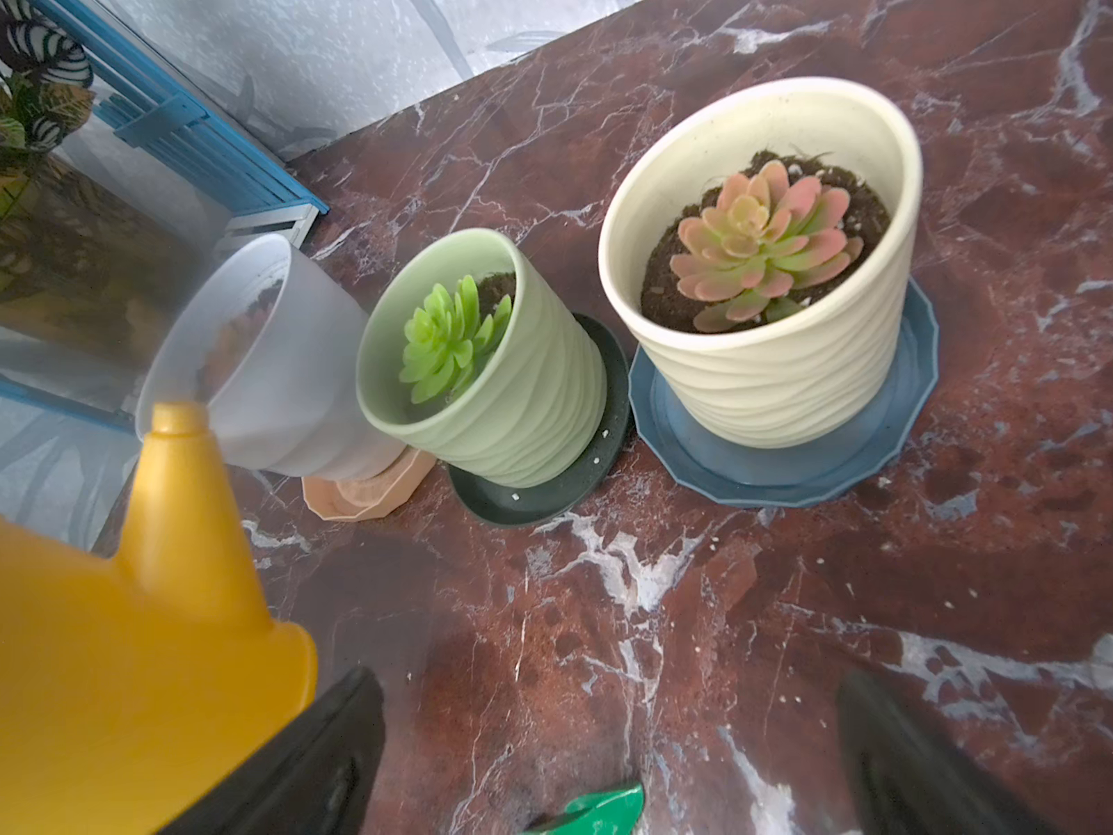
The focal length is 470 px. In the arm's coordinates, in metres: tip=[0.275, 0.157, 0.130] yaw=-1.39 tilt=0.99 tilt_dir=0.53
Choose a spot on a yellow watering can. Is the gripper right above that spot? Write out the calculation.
Yellow watering can: pixel (133, 673)
Spot straight below the gripper: (745, 677)
Error right in the picture ≈ -0.151 m
Error up in the picture ≈ 0.000 m
Picture right, in the arm's axes = (cos(yaw), sin(yaw)) = (cos(-1.39), sin(-1.39)) = (0.180, -0.984)
Picture up, in the arm's axes = (-sin(yaw), cos(yaw)) = (0.984, 0.180)
Move = error right × picture right + error up × picture up = -0.151 × (0.180, -0.984) + 0.000 × (0.984, 0.180) = (-0.027, 0.149) m
New position = tip + move = (0.275, 0.157) + (-0.027, 0.149) = (0.248, 0.306) m
Length of the move = √((-0.027)² + 0.149²) = 0.151 m
Lined up (within 0.02 m)? 0.151 ≥ 0.02, so no
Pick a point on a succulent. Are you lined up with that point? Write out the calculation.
Succulent: pixel (769, 245)
Spot straight below the gripper: (745, 677)
Error right in the picture ≈ 0.042 m
Error up in the picture ≈ 0.129 m
Picture right, in the arm's axes = (cos(yaw), sin(yaw)) = (cos(-1.39), sin(-1.39)) = (0.180, -0.984)
Picture up, in the arm's axes = (-sin(yaw), cos(yaw)) = (0.984, 0.180)
Move = error right × picture right + error up × picture up = 0.042 × (0.180, -0.984) + 0.129 × (0.984, 0.180) = (0.134, -0.018) m
New position = tip + move = (0.275, 0.157) + (0.134, -0.018) = (0.409, 0.139) m
Length of the move = √(0.134² + (-0.018)²) = 0.135 m
Lined up (within 0.02 m)? 0.135 ≥ 0.02, so no
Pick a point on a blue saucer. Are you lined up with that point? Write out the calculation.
Blue saucer: pixel (741, 476)
Spot straight below the gripper: (745, 677)
Error right in the picture ≈ 0.008 m
Error up in the picture ≈ 0.079 m
Picture right, in the arm's axes = (cos(yaw), sin(yaw)) = (cos(-1.39), sin(-1.39)) = (0.180, -0.984)
Picture up, in the arm's axes = (-sin(yaw), cos(yaw)) = (0.984, 0.180)
Move = error right × picture right + error up × picture up = 0.008 × (0.180, -0.984) + 0.079 × (0.984, 0.180) = (0.079, 0.006) m
New position = tip + move = (0.275, 0.157) + (0.079, 0.006) = (0.354, 0.163) m
Length of the move = √(0.079² + 0.006²) = 0.079 m
Lined up (within 0.02 m)? 0.079 ≥ 0.02, so no
